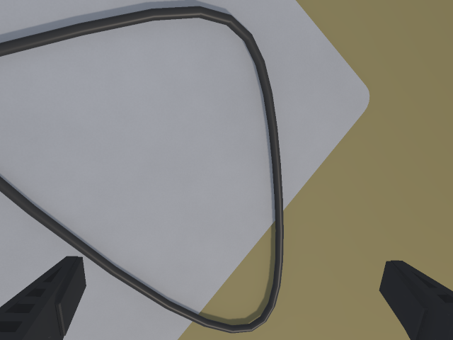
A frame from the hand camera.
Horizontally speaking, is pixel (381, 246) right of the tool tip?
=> yes
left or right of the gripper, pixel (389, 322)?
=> right
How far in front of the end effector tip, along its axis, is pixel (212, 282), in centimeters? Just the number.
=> 10.5
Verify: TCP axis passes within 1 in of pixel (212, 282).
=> no
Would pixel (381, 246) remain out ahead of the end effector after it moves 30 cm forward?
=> no
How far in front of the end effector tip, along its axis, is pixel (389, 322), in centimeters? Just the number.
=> 15.4
